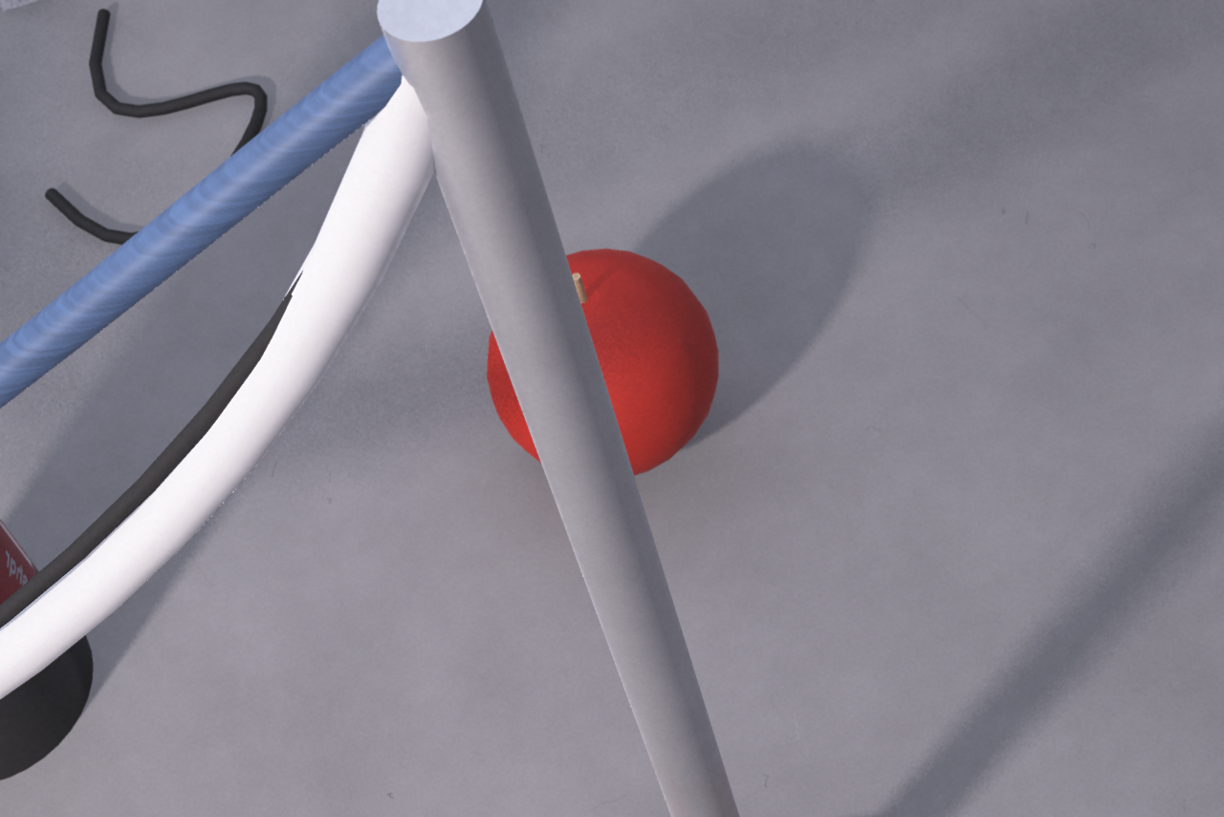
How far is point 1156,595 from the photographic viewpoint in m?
0.59

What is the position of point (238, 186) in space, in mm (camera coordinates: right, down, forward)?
(-50, -30, 299)

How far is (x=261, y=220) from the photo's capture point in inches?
28.69

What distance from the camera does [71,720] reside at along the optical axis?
0.63 m

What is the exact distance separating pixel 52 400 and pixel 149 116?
0.12 metres

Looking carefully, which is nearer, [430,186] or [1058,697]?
[1058,697]

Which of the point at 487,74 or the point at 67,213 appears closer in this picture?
the point at 487,74

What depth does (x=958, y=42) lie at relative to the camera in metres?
0.72

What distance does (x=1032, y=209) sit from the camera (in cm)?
67.5

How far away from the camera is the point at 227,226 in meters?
0.30

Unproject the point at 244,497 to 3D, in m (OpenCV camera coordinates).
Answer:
(-0.109, 0.026, 0.666)

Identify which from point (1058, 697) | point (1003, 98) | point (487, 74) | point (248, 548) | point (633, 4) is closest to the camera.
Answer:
point (487, 74)

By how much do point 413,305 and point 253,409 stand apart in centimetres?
36.2

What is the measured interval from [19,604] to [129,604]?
276 mm

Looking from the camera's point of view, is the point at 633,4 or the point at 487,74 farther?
the point at 633,4

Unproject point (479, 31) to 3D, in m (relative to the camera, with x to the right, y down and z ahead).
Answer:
(-0.016, -0.047, 0.279)

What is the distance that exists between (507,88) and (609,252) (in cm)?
33.6

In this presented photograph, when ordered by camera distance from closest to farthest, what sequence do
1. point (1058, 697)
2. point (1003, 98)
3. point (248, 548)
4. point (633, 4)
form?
1. point (1058, 697)
2. point (248, 548)
3. point (1003, 98)
4. point (633, 4)

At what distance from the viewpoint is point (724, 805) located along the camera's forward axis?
0.46 meters

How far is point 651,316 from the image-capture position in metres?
0.61

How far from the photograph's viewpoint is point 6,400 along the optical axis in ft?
1.09

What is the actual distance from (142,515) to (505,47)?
0.42 metres

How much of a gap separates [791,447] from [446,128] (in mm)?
363
